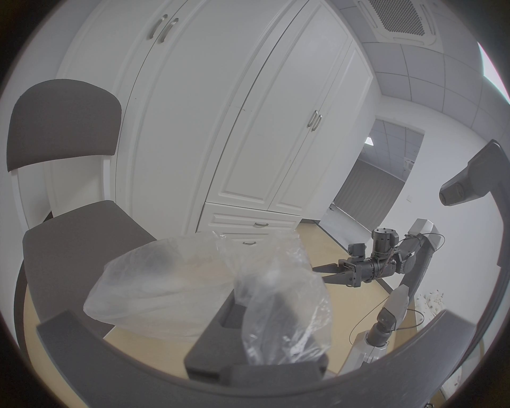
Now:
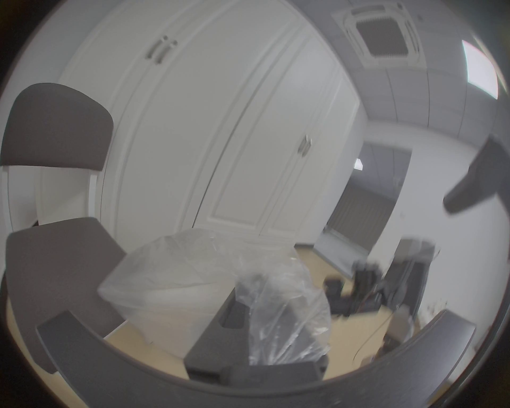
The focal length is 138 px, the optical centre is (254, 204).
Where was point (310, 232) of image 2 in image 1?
[317, 208]
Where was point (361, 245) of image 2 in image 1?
[366, 225]
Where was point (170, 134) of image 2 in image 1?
[179, 112]
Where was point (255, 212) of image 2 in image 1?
[264, 187]
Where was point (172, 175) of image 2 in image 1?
[183, 153]
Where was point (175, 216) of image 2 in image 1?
[187, 192]
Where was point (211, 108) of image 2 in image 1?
[219, 84]
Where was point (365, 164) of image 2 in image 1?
[376, 142]
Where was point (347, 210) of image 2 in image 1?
[355, 188]
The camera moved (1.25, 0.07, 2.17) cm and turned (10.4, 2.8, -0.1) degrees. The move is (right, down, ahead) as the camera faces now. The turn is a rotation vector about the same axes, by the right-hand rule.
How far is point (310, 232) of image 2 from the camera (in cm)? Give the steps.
In image 1: (317, 208)
Lens distortion: small
Without the rotation = (317, 208) rotated by (-10.4, -2.8, 0.1) degrees = (310, 233)
Parallax in y = 233 - 232 = 1 px, too small to triangulate
Depth ≈ 230.5 cm
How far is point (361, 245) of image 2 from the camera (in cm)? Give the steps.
In image 1: (366, 225)
Lens distortion: too large to triangulate
Depth ≈ 488.1 cm
